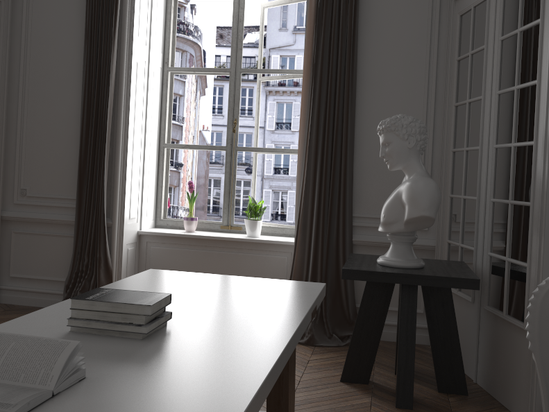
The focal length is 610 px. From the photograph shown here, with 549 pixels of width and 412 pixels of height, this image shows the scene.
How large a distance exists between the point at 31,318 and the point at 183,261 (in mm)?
3508

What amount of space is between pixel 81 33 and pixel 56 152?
1062 mm

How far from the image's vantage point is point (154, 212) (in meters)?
5.89

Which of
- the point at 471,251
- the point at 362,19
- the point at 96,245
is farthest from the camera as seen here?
the point at 96,245

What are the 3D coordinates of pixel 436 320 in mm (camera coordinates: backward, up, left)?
(-3725, -690, -974)

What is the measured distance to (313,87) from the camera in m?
4.84

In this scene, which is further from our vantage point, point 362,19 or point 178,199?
point 178,199

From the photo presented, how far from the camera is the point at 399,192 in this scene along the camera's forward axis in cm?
357

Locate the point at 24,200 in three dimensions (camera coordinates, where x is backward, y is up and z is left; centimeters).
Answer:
(-544, 5, 221)

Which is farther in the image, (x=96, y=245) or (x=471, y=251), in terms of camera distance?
(x=96, y=245)

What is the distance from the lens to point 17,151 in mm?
5419

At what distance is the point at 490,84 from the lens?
3.86 meters

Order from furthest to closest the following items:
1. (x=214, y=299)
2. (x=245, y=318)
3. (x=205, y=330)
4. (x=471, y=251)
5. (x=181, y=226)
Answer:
(x=181, y=226) → (x=471, y=251) → (x=214, y=299) → (x=245, y=318) → (x=205, y=330)

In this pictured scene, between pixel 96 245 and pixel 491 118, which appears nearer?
pixel 491 118

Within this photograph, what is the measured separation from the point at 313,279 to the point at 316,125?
3.97 ft

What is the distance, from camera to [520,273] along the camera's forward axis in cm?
342

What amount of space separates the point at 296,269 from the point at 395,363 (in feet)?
3.84

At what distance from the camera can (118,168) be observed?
5.20m

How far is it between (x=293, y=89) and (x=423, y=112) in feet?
13.1

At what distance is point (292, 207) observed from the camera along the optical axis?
8.59 m

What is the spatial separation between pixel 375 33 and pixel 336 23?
0.33 m

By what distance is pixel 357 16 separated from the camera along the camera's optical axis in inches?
188

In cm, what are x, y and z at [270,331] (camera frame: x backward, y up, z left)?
(-202, -41, 1)
